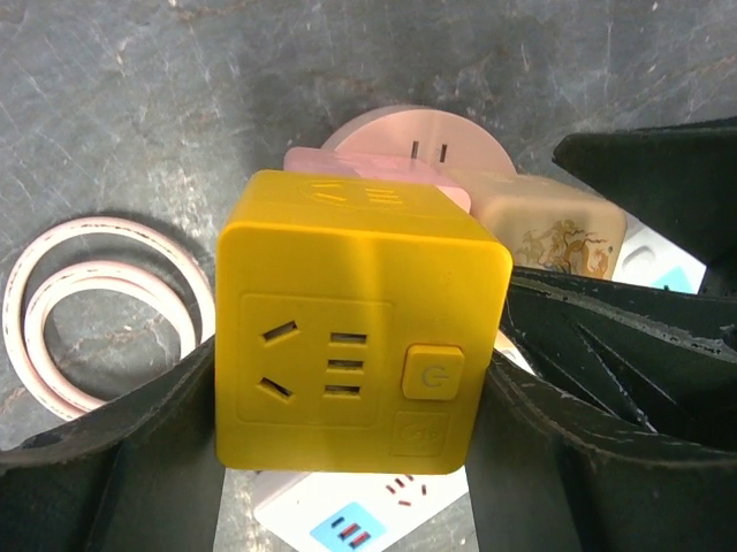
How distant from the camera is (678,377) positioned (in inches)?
4.82

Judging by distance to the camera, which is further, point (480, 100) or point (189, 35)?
point (480, 100)

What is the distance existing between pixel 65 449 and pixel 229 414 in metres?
0.043

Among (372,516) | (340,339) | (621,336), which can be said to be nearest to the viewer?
(340,339)

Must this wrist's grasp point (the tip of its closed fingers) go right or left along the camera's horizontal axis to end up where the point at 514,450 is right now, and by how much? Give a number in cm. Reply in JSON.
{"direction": "right", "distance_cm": 3.3}

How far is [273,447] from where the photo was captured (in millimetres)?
110

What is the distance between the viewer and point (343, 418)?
108 millimetres

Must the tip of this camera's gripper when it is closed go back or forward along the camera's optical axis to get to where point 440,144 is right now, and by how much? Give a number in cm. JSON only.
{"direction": "forward", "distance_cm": 5.9}

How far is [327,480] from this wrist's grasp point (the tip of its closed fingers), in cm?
14.6

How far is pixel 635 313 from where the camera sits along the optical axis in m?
0.126

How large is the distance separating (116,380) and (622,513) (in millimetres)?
255

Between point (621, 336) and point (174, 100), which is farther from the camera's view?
point (174, 100)

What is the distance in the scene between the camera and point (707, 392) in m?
0.119

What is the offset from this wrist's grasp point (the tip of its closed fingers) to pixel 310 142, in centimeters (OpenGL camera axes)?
(-2.0, 8.1, -7.9)

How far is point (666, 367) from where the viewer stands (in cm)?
12.3

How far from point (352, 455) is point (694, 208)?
169mm

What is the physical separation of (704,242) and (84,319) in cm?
27.9

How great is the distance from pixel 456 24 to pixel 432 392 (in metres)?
0.180

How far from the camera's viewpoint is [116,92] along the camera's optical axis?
0.207 meters

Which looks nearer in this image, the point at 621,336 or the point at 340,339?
the point at 340,339

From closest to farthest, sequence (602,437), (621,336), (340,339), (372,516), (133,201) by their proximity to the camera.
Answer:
(602,437)
(340,339)
(621,336)
(133,201)
(372,516)

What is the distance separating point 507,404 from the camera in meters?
0.096

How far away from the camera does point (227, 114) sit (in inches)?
8.58

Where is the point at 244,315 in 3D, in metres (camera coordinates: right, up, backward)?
(-0.025, -0.008, -0.097)

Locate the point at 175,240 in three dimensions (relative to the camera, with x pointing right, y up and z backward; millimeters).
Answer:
(-92, 17, -234)

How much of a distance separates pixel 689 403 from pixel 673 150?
4.13 inches

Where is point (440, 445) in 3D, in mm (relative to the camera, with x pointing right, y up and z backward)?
(16, -39, -115)
